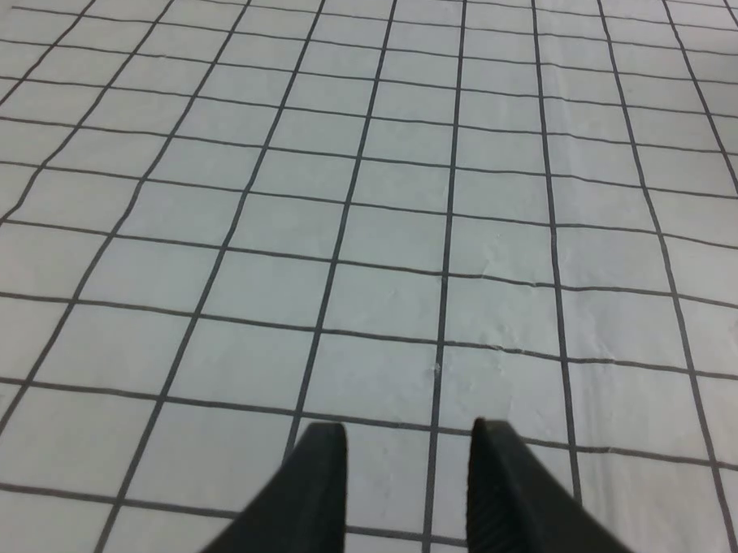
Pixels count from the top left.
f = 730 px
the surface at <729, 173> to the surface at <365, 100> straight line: 19.0 centimetres
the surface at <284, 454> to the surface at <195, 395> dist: 3.7 centimetres
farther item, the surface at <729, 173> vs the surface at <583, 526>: the surface at <729, 173>
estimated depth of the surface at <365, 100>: 39.3 centimetres
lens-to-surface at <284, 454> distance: 23.0 centimetres
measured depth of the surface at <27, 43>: 40.7 centimetres
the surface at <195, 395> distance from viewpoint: 24.3 centimetres
